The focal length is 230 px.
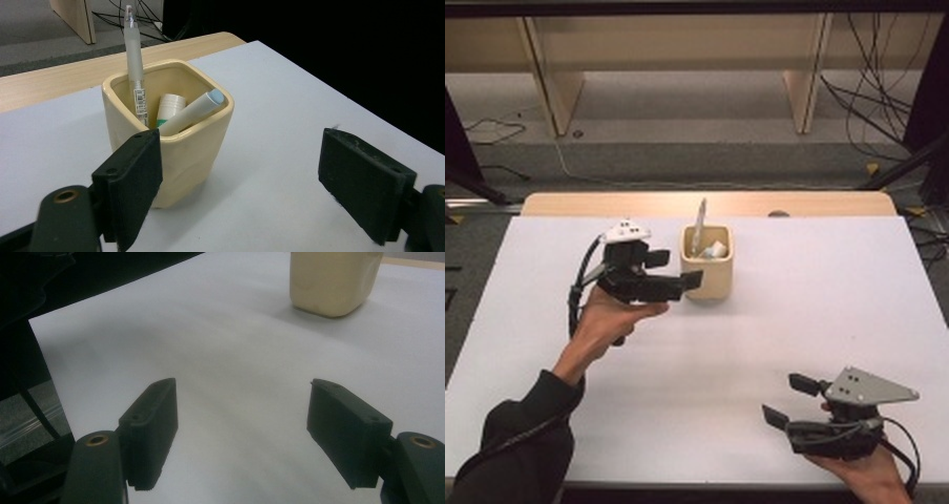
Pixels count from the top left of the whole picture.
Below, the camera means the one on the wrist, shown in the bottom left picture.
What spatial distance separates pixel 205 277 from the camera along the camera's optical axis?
455 mm

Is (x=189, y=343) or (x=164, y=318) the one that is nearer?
(x=189, y=343)

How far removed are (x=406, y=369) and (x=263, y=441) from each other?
0.151 metres

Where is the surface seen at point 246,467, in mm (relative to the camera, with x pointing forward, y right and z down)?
(162, 17, 63)

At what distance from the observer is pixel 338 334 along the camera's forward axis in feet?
0.849

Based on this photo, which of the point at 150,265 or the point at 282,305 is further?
the point at 150,265

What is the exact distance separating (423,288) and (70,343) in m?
0.502

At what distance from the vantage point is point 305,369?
0.226m

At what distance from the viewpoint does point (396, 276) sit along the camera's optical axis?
34.2 cm

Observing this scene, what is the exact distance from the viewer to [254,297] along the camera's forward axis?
35.9 cm

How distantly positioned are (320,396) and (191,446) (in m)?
0.120

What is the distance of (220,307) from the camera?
13.82 inches

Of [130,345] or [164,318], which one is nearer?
[130,345]

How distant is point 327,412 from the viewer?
3.38 inches

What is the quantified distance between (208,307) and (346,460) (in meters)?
0.320

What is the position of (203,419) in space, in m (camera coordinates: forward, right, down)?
(0.199, -0.017, 0.036)

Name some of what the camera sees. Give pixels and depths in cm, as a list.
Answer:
- cup (331, 279): 24.9 cm

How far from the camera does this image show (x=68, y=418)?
0.223m
